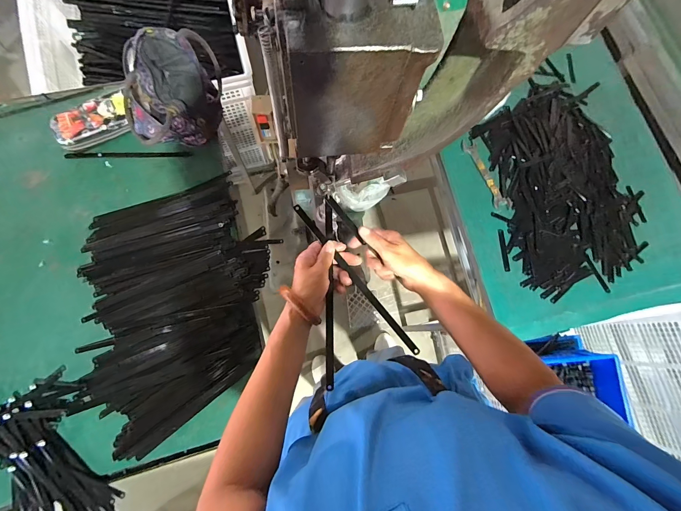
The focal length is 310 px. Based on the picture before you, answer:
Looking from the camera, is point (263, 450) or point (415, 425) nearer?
point (415, 425)

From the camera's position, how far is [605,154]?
815 millimetres

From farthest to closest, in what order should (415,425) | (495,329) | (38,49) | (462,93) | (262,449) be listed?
(38,49) → (495,329) → (262,449) → (415,425) → (462,93)

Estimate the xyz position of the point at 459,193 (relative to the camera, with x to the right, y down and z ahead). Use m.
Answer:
(0.295, -0.154, 0.762)

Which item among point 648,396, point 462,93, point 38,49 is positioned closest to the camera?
point 462,93

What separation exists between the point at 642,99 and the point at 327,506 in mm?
1371

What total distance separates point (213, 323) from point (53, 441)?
1.243 ft

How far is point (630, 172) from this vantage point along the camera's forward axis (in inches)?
31.72

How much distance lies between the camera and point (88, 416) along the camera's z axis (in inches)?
26.03

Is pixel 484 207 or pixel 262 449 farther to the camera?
pixel 484 207

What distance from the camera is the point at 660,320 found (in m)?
1.119

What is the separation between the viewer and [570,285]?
718 mm

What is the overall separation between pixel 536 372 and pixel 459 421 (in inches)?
6.15

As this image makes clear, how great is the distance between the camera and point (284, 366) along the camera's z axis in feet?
1.339

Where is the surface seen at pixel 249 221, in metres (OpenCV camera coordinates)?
(-0.474, -0.176, 1.604)

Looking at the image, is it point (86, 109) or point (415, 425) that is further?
point (86, 109)

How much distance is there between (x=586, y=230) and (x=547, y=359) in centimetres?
72.0

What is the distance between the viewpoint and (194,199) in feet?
2.517

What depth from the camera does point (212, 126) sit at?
797 millimetres

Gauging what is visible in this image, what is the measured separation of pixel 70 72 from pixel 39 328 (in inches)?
43.81

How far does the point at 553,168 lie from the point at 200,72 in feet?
2.979

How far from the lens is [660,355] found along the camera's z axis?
1.152 m

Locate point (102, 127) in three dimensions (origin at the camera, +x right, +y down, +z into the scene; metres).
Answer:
(-0.601, -0.323, 0.777)
